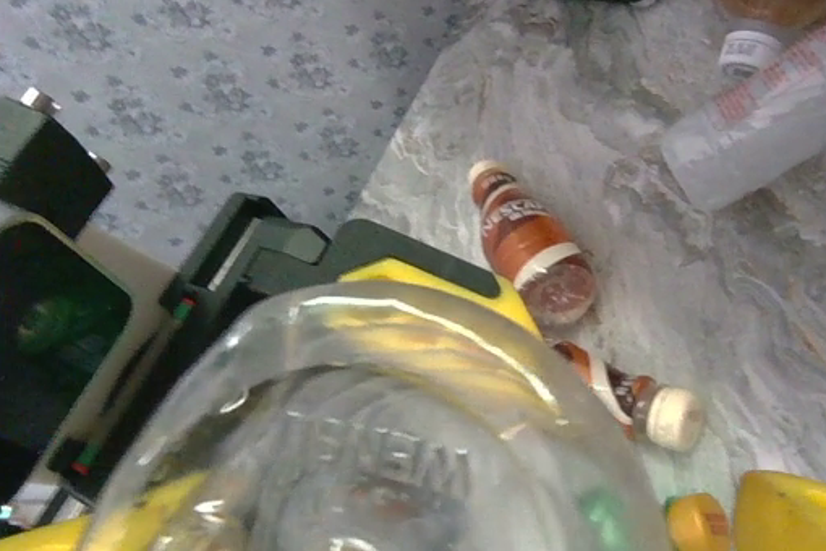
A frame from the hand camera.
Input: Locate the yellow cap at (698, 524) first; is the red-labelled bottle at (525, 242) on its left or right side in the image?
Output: left
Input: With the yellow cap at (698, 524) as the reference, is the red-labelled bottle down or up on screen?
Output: up
